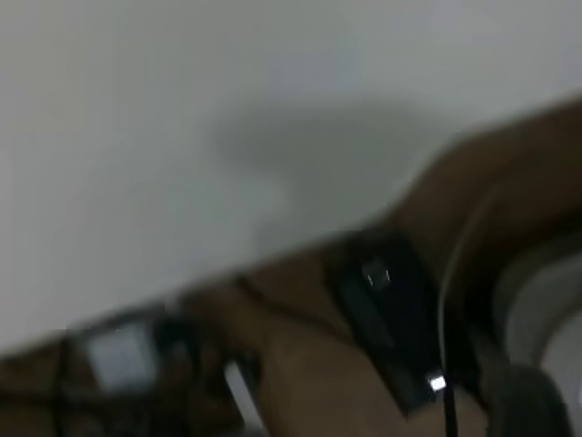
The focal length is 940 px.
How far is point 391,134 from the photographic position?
44.4cm

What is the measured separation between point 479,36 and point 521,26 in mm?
20

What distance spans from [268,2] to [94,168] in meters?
0.114

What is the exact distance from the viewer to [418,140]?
44.4 cm

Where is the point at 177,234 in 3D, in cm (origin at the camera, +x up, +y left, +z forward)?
(-0.8, 5.4, 45.8)

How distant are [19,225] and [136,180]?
59 millimetres

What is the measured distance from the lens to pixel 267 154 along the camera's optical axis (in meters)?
0.450

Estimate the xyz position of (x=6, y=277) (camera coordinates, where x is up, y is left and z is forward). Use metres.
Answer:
(-0.028, 0.135, 0.467)

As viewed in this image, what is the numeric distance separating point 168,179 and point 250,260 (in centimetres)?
5.5

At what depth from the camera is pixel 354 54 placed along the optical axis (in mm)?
441

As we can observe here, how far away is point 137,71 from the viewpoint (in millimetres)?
449

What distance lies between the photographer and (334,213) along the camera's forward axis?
0.451 metres

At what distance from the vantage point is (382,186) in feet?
1.470

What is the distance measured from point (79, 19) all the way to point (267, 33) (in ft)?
0.284

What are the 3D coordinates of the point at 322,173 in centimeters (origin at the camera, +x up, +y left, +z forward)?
(2.2, -1.5, 44.9)

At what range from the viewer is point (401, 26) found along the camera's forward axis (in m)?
0.438

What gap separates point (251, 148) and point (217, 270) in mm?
61

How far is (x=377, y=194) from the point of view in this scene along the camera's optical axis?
1.473ft
